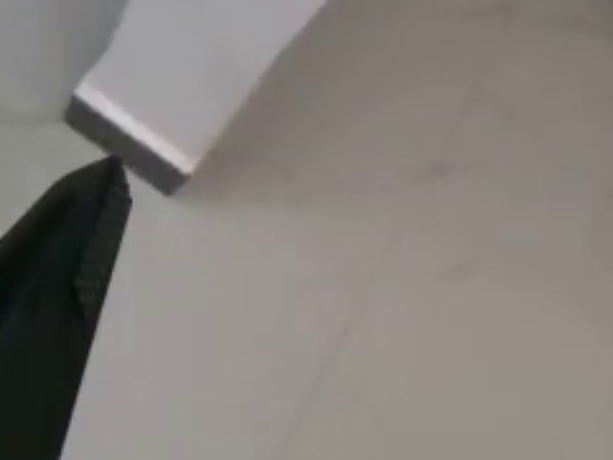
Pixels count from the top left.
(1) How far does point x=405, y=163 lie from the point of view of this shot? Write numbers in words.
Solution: forty-one inches
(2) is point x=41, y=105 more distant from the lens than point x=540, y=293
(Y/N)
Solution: N
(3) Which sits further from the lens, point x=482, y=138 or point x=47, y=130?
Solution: point x=482, y=138
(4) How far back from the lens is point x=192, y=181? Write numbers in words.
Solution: thirty-seven inches
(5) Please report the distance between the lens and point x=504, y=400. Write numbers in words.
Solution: forty inches
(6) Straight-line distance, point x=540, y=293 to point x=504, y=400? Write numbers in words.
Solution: six inches
